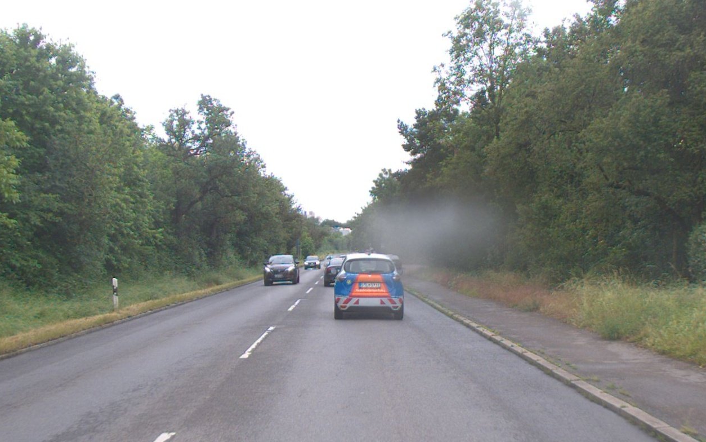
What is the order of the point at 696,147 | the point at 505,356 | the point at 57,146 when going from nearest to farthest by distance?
the point at 505,356 → the point at 696,147 → the point at 57,146

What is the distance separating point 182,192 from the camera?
5089 centimetres

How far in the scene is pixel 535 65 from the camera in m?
47.3

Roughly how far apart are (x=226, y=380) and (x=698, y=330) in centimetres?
698

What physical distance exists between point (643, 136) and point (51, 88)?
20.7 meters

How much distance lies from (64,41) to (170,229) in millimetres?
18343

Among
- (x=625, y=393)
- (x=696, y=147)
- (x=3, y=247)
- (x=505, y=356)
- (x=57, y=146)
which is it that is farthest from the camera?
(x=57, y=146)

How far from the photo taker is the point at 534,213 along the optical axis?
27578 millimetres

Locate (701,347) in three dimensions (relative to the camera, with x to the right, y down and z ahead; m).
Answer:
(4.77, 1.65, 12.29)

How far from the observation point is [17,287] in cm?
2936

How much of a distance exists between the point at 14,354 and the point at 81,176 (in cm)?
1605

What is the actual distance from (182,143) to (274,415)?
4672 cm

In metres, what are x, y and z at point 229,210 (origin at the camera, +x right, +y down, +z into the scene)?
(-8.97, -0.77, 66.23)

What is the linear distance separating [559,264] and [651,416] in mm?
18388

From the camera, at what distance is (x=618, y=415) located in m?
8.75

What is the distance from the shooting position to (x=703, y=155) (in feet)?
78.2

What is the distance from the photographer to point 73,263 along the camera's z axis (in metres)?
31.0

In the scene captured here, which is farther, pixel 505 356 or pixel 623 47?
pixel 623 47

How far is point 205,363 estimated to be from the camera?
13326mm

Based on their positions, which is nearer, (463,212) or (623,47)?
(623,47)

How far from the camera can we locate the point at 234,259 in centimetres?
7720

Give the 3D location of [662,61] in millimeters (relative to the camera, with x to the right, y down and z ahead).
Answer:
(7513, -3689, 22049)

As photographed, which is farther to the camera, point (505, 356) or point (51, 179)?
point (51, 179)
